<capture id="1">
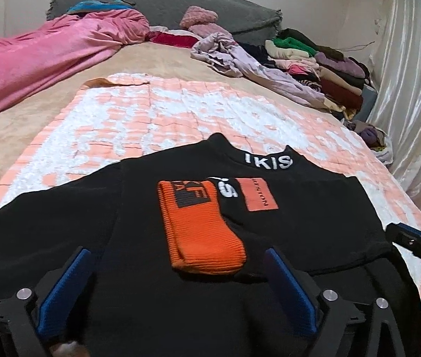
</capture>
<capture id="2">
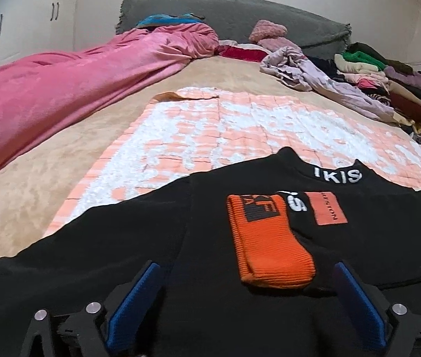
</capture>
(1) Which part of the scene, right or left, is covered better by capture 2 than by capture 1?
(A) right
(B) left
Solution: B
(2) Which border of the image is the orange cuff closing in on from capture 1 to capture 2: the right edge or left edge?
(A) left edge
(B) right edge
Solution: B
